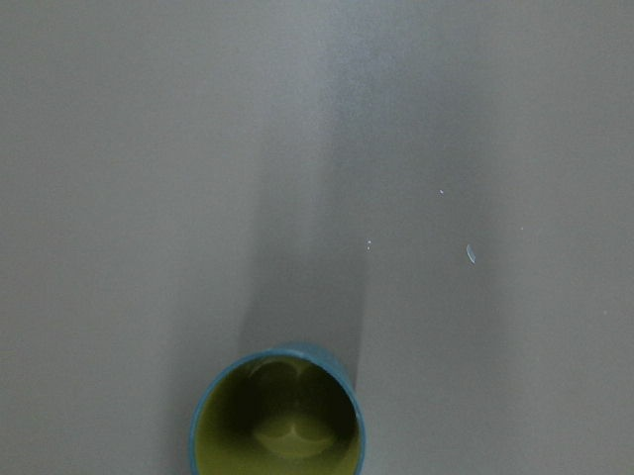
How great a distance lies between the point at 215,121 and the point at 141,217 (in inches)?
3.59

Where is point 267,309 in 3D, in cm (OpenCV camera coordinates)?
(-3.6, 5.2, 32.6)

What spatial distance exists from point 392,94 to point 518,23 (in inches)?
4.53

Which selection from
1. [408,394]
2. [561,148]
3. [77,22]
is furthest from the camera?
[77,22]

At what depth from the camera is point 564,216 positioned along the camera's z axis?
0.33 metres

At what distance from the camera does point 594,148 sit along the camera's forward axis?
0.34 meters

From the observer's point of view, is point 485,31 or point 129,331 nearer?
point 129,331

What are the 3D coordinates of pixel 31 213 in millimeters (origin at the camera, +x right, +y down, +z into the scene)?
(-215, -17, 343)

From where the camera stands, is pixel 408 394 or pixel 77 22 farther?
pixel 77 22

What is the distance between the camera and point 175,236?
336mm

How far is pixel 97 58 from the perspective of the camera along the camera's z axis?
0.36 m

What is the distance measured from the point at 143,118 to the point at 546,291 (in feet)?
1.06

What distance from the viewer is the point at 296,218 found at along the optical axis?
33.6 centimetres

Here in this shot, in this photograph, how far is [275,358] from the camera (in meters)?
0.32

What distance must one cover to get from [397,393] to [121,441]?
0.631 ft

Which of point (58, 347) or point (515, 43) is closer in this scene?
point (58, 347)

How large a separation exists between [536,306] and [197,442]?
239mm

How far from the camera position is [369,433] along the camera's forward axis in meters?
0.31

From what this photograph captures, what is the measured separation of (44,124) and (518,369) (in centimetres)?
39.5

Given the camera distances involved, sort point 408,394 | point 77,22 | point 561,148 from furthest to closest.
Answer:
point 77,22 > point 561,148 > point 408,394

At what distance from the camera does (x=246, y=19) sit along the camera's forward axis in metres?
0.36

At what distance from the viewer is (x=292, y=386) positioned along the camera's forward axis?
1.031 feet

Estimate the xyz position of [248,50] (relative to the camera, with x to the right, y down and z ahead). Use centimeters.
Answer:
(-5.5, -14.5, 35.8)
